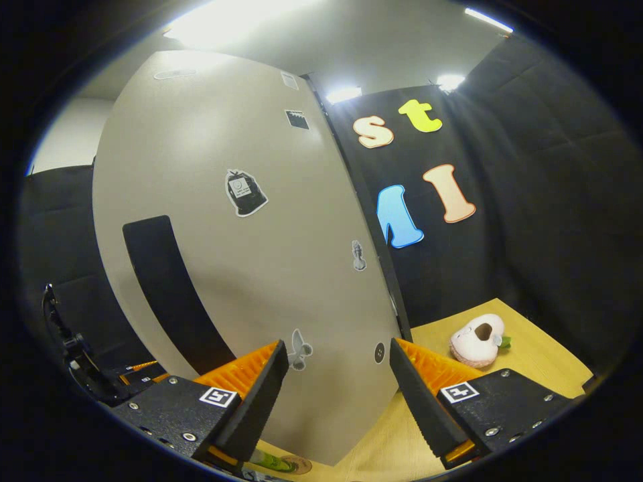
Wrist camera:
### So is the point at (398, 163) further from the camera than 1.8 m, would you say?
(A) Yes
(B) No
B

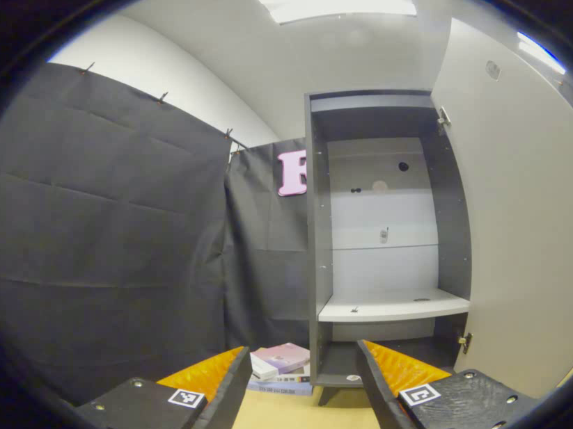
### So is the point at (262, 99) further from the camera than 2 m, would you say?
(A) No
(B) Yes
B

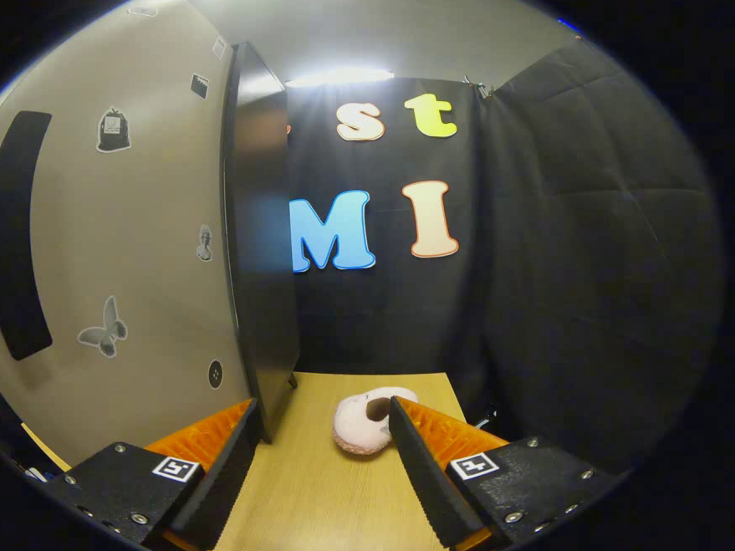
### So is the point at (203, 137) further from the camera than 0.49 m, would you say?
(A) No
(B) Yes
A

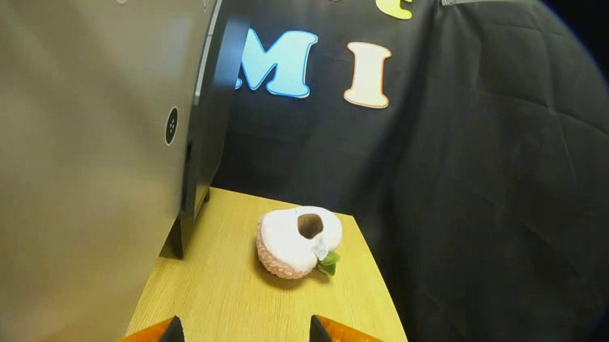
### So is the point at (246, 169) further from the camera than 2 m, would you say?
(A) Yes
(B) No
B

